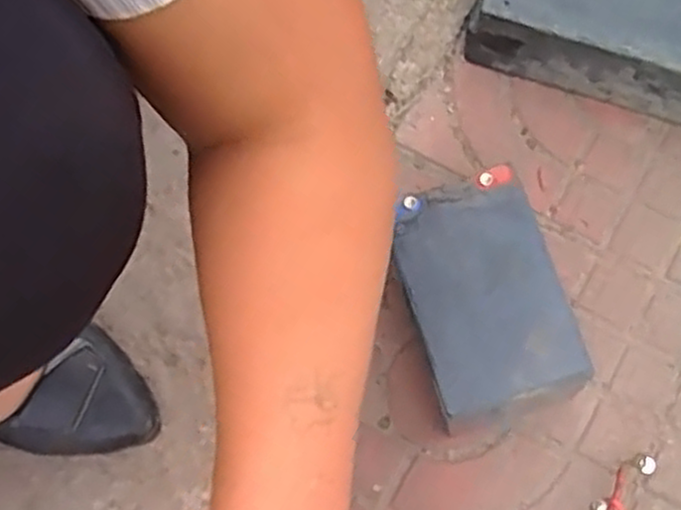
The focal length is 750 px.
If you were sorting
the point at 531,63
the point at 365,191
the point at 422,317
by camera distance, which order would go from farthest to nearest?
the point at 531,63 > the point at 422,317 > the point at 365,191

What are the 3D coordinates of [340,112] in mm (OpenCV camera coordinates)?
(2, -48, 262)

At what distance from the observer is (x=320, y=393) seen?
0.293 meters

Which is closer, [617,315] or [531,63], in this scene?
[617,315]

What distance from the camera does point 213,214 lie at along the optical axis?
28.1cm

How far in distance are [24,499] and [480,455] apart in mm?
304

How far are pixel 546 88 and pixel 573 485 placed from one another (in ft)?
1.057

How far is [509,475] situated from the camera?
513 millimetres

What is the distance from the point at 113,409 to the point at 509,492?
0.270 metres

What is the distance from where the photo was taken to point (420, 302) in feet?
1.530

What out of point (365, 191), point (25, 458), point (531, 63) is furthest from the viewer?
point (531, 63)

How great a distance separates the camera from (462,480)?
51.7 cm

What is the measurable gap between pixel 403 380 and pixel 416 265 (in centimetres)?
10.9

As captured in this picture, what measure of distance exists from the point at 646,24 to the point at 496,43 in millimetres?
115

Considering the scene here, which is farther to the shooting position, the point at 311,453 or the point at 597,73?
the point at 597,73

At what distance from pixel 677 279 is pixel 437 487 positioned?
24.1 centimetres

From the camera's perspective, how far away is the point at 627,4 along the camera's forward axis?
22.20 inches

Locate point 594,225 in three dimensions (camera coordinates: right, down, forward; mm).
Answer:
(198, -23, 564)

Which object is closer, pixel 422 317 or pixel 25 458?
pixel 422 317

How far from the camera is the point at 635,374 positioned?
0.524 m

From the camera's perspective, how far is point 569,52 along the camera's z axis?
568mm

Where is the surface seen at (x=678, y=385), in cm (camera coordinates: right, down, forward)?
(24.9, 9.6, 51.8)

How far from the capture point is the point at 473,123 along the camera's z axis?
61.0 centimetres
